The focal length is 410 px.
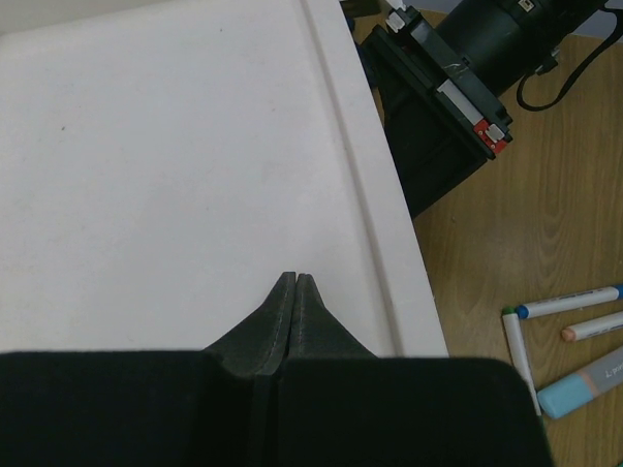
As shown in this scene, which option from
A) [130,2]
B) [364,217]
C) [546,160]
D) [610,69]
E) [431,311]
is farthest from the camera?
[610,69]

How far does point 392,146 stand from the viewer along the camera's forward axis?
256mm

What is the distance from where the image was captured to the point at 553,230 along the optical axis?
40.1cm

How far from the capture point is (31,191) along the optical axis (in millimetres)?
188

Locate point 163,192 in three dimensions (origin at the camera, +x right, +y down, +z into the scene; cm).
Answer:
(-6.6, -1.8, 18.2)

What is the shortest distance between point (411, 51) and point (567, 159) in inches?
11.60

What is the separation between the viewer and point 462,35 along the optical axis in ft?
0.74

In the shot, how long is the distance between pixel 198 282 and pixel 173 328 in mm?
20

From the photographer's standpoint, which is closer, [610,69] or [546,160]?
[546,160]

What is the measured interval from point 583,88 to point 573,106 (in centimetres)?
2.9

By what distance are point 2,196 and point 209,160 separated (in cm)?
9.9

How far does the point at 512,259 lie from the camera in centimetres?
39.3

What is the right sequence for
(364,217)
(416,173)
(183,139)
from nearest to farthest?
(364,217) < (183,139) < (416,173)

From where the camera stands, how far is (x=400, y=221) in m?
0.15

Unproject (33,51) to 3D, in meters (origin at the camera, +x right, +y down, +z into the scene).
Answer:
(-0.149, -0.098, 0.215)

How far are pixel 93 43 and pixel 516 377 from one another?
0.25 meters

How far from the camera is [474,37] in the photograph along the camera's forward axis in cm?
22.2

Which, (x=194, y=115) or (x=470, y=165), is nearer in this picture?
(x=194, y=115)

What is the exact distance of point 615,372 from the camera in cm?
33.8

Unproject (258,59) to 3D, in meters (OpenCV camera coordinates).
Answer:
(-0.026, -0.085, 0.197)

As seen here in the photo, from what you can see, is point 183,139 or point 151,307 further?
point 183,139

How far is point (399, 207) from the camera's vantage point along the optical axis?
15.4cm
